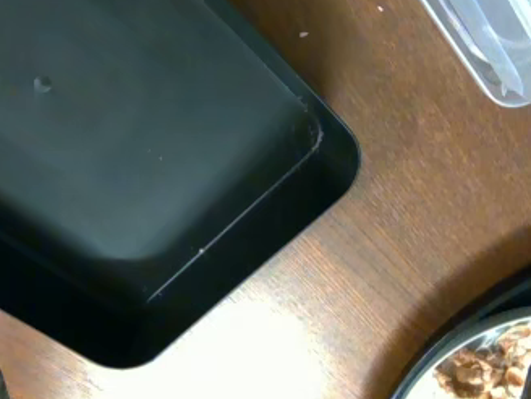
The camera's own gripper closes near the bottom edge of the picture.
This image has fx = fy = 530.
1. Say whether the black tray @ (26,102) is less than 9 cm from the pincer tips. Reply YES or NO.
NO
